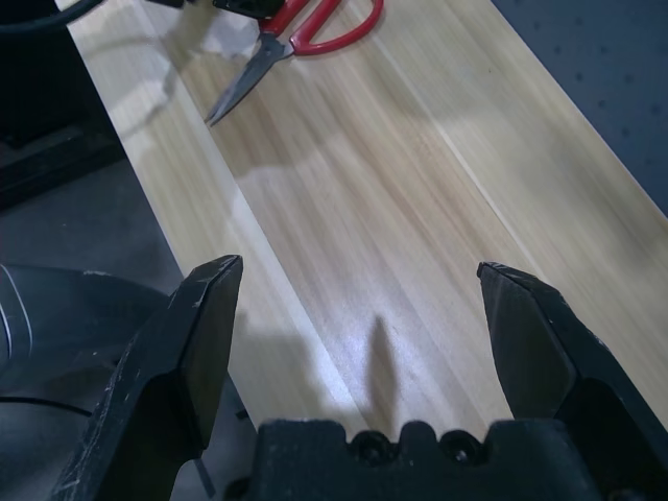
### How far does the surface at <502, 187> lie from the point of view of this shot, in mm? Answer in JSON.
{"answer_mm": 269}

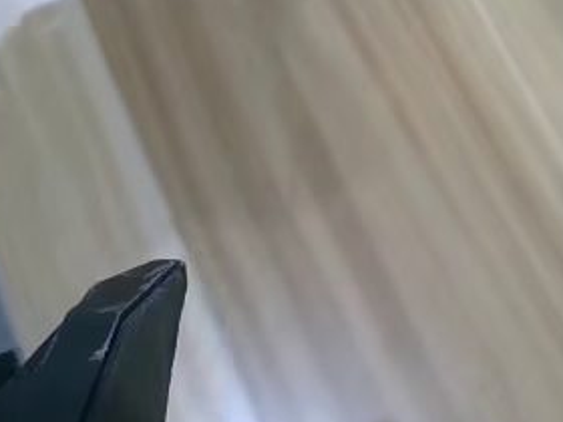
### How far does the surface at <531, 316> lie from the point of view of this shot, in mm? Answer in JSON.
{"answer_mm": 251}

